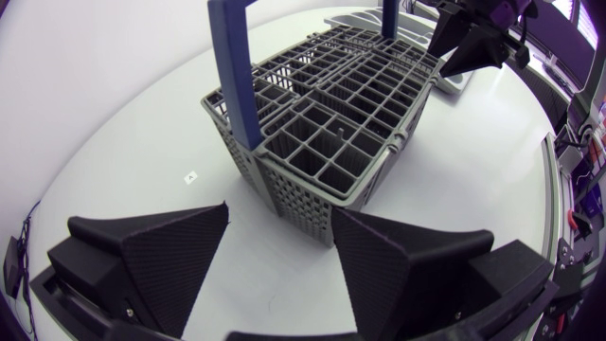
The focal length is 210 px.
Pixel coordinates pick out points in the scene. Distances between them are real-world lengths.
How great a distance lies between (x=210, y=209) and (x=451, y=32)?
0.305m

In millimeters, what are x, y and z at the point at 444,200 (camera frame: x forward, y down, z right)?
(213, 56, 185)

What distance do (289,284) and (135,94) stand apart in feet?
1.902

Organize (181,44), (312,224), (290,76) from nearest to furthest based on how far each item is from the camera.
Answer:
(312,224) → (290,76) → (181,44)

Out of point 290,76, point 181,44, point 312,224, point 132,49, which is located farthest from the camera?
point 181,44

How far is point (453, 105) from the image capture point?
31.3cm

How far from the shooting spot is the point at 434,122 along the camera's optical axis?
290 millimetres

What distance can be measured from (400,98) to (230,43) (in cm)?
13.7

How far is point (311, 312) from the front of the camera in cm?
16.2

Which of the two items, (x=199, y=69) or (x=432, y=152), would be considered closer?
(x=432, y=152)

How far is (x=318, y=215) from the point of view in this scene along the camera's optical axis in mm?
123

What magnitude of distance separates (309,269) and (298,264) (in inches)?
0.45

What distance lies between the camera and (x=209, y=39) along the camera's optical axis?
540 millimetres

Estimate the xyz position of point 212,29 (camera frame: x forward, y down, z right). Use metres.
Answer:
(0.079, -0.056, -0.036)

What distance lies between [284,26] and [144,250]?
0.686 m

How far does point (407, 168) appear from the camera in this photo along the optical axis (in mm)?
247

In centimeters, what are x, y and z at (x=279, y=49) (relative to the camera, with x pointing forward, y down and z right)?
(47.5, -25.3, -3.5)

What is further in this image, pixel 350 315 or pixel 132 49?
pixel 132 49

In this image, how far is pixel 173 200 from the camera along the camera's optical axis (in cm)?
24.8

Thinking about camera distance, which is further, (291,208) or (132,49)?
(132,49)

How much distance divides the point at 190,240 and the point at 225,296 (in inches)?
6.43

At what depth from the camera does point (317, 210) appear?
0.121 metres

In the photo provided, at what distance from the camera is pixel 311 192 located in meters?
0.100
